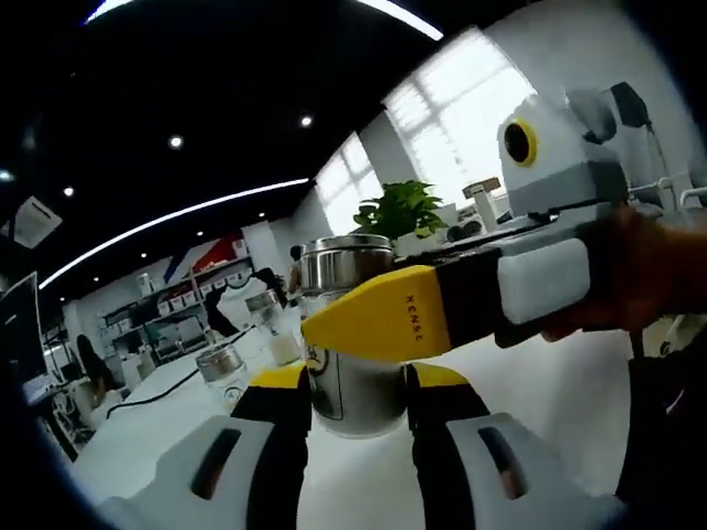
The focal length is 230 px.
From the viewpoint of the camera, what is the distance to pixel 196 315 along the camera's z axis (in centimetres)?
373.6

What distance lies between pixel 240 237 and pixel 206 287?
138.9cm

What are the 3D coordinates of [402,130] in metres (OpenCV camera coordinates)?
(0.517, -1.632, 2.496)

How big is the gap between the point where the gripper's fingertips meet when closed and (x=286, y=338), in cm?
25.0

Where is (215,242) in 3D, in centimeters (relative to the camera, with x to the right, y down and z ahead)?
(-324.9, -47.2, 447.9)

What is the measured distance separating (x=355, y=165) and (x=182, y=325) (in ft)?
13.477

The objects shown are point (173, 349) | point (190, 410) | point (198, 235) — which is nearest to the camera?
point (190, 410)

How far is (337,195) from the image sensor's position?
12.972 feet

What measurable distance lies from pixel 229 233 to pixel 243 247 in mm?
568

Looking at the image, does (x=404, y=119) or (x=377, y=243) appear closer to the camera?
(x=377, y=243)

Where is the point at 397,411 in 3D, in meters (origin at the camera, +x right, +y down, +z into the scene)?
(0.016, 0.065, 0.086)

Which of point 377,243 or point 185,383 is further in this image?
point 185,383

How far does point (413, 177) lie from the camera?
8.495 feet

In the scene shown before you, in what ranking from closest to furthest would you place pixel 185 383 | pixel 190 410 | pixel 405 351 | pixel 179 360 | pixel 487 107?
pixel 405 351 < pixel 190 410 < pixel 185 383 < pixel 179 360 < pixel 487 107

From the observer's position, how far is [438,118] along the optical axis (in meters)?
2.089

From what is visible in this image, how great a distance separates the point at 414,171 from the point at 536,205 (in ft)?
8.936

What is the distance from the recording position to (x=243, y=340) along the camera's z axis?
0.692 m

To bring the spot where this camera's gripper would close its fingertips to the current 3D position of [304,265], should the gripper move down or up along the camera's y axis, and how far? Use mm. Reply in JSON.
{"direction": "up", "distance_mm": 50}

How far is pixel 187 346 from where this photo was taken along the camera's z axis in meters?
2.968

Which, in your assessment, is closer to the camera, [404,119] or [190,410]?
[190,410]

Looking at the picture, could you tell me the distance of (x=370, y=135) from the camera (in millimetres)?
2837

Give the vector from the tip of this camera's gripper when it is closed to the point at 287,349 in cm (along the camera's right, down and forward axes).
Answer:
(-11.1, 8.4, 20.9)

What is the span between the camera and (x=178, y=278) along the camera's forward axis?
3.865 metres

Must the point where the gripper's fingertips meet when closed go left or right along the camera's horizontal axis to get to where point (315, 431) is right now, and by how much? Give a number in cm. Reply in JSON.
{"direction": "left", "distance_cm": 3.4}

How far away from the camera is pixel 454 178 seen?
2241mm

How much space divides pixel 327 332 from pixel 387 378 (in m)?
0.036

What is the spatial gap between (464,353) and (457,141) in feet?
8.144
